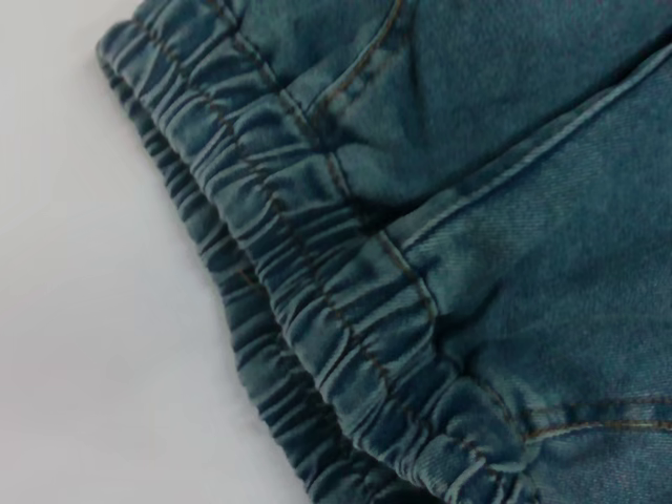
Give the pixel coordinates of the puckered waist. Not visible? Then just say None.
x=316, y=315

how far the spot at pixel x=319, y=366 from the spot at pixel x=492, y=127
No need to be exact. Spell it out.
Ten centimetres.

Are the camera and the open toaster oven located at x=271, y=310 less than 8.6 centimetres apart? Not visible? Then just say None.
None

how far away is the spot at pixel x=84, y=37 from the camera in this shot
No need to be exact. Spell it out.
Twenty-four centimetres.

